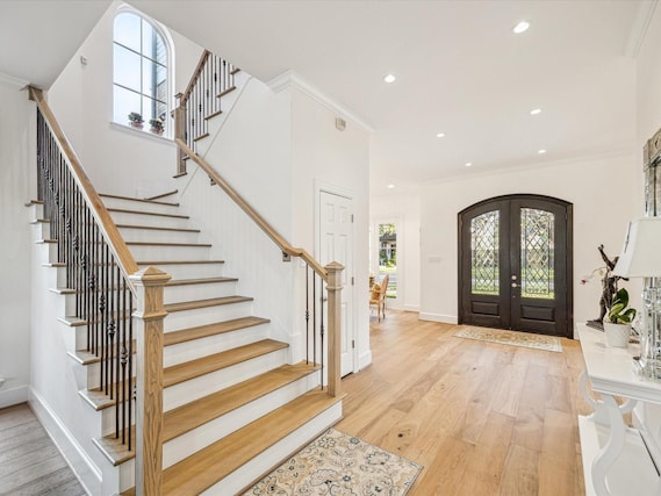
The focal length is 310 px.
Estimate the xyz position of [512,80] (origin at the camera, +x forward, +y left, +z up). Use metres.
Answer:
(2.99, -1.71, 1.58)

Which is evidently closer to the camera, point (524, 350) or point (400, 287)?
point (524, 350)

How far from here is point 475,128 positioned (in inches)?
161

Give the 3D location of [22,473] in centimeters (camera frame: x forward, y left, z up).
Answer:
(196, 196, -143)

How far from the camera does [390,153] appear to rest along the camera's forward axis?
503cm

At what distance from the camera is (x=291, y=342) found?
285 cm

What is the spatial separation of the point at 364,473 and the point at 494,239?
511 cm

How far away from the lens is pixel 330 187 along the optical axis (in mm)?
3326

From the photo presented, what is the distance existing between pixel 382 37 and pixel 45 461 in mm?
3813

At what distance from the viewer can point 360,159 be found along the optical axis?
3.83 meters

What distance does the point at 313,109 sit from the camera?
3132 millimetres

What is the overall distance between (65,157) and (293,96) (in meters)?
1.90

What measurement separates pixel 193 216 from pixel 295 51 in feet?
7.67

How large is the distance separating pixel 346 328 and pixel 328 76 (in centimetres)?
257

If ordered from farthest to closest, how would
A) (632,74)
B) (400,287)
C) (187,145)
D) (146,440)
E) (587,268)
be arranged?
(400,287)
(587,268)
(187,145)
(632,74)
(146,440)

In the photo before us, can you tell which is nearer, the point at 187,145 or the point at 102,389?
the point at 102,389

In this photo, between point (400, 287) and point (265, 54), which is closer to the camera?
point (265, 54)

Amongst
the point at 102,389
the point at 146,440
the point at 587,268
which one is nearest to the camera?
the point at 146,440

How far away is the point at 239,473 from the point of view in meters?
1.82

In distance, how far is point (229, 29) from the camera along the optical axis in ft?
7.54

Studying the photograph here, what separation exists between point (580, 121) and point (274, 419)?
15.5 feet

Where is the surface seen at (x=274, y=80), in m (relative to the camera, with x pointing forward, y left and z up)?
(2.94, 0.53, 1.57)

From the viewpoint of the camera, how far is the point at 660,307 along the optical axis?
1.55m
